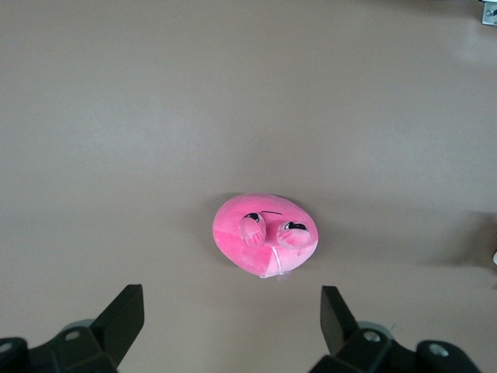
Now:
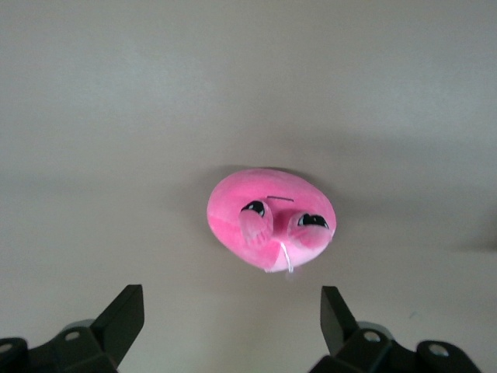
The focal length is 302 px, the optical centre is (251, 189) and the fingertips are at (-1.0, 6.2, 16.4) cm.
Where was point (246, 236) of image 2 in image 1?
[245, 237]
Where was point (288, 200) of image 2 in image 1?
[277, 213]
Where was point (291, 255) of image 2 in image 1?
[281, 258]
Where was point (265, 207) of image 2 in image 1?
[259, 217]
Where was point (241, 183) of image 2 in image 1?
[241, 202]
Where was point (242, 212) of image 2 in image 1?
[242, 219]
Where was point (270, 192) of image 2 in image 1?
[263, 208]
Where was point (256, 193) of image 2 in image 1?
[253, 209]
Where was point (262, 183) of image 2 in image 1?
[257, 201]
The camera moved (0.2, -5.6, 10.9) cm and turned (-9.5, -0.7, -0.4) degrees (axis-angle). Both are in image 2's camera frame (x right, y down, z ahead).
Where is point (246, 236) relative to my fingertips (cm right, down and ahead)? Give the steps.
Same point in image 1: (245, 237)
Lens distortion: small
With the camera's turn undone = (245, 237) rotated by (9.5, 0.7, 0.4) degrees = (249, 186)
Disparity in y = 186 - 236 = -50 px
Pixels from centre = 186 - 189 = -3 px
Depth = (focal length * move down - pixels from centre * move ahead) / disparity = (302 * (-5.6) - (-3) * 10.9) / (-50) = (-1691.2 - (-32.7)) / (-50) = -1658.5 / (-50) = 33.2 cm
Right of the camera = (x - centre x) * depth / focal length = (246 - 251) * 33.2 / 302 = -0.5 cm
Down from the camera = (y - centre y) * depth / focal length = (236 - 189) * 33.2 / 302 = 5.2 cm
From the fingertips = (right, down, depth) - fingertips = (-0.5, 5.2, 33.2) - (-1.0, 6.2, 16.4) = (0.5, -1.0, 16.8) cm
Is that point where the fingertips would close? no
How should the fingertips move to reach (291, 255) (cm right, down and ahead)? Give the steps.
Same point in image 1: (281, 258)
Lens distortion: small
With the camera's turn undone = (281, 258) rotated by (9.5, 0.7, 0.4) degrees = (284, 207)
Disparity in y = 207 - 255 = -48 px
Pixels from centre = 207 - 189 = 18 px
Depth = (focal length * move down - pixels from centre * move ahead) / disparity = (302 * (-5.6) - 18 * 10.9) / (-48) = (-1691.2 - 196.2) / (-48) = -1887.4 / (-48) = 39.3 cm
Right of the camera = (x - centre x) * depth / focal length = (291 - 251) * 39.3 / 302 = 5.2 cm
Down from the camera = (y - centre y) * depth / focal length = (255 - 189) * 39.3 / 302 = 8.6 cm
From the fingertips = (right, down, depth) - fingertips = (5.2, 8.6, 39.3) - (-1.0, 6.2, 16.4) = (6.2, 2.4, 22.9) cm
Is that point where the fingertips would close? no
